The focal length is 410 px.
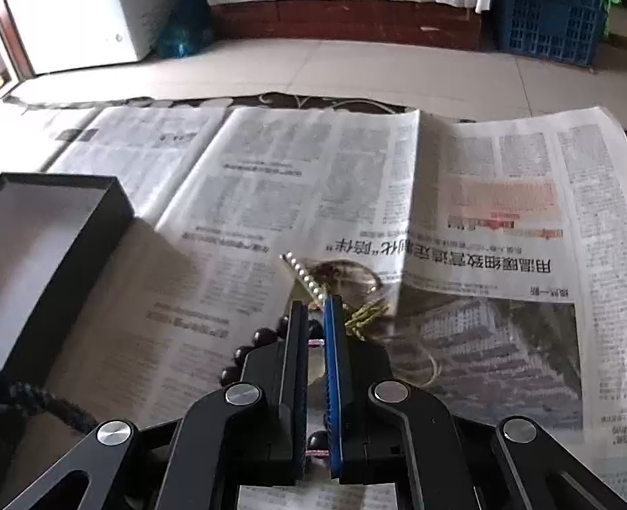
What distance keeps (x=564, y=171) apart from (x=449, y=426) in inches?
11.38

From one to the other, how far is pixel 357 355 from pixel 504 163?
27.5cm

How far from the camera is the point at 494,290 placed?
0.243m

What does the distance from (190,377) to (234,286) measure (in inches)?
2.63

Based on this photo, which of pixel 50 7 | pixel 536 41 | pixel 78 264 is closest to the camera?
pixel 78 264

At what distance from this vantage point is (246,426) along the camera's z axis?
7.8 cm

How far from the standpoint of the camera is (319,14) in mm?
1422

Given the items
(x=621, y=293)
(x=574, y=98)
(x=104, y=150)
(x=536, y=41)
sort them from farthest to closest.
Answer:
1. (x=536, y=41)
2. (x=574, y=98)
3. (x=104, y=150)
4. (x=621, y=293)

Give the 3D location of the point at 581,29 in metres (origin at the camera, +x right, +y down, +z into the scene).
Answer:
(1.020, -0.820, 1.145)

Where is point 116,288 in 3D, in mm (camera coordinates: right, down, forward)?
(-140, 27, 271)

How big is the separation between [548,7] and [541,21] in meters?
0.063

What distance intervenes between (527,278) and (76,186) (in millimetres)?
354

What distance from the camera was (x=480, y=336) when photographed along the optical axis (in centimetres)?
22.5

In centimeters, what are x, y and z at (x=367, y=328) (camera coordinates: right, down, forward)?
(3.1, 4.2, 23.3)

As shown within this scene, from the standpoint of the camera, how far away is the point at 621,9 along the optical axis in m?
1.788

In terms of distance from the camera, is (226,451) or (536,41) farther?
(536,41)

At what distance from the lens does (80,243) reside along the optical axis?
256 mm

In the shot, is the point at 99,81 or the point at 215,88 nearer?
the point at 215,88

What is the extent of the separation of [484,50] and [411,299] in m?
1.507

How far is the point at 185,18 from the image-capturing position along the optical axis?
61.75 inches

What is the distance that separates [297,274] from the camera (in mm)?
265

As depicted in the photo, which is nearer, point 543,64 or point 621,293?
point 621,293

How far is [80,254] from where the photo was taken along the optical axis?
258 millimetres
